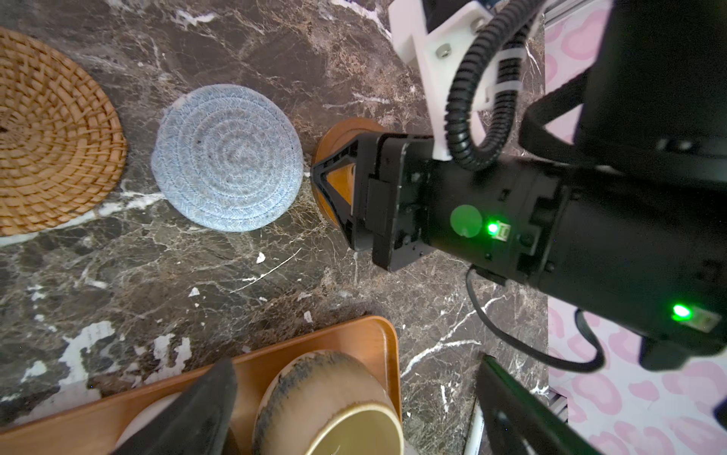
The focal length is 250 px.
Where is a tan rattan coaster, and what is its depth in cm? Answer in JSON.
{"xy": [61, 136], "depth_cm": 15.2}
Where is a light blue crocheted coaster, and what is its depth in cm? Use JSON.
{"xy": [228, 152], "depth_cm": 19.7}
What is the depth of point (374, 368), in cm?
27.3
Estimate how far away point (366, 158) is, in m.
0.135
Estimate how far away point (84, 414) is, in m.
0.160
